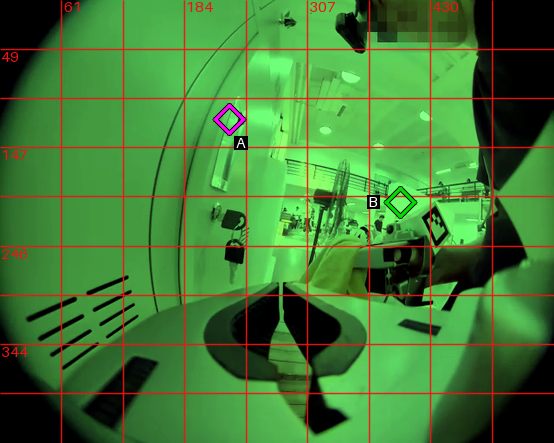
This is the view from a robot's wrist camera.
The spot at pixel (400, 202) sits 4060 mm from the camera.
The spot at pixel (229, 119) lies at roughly 112 mm from the camera.
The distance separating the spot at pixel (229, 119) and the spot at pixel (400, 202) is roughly 6283 mm.
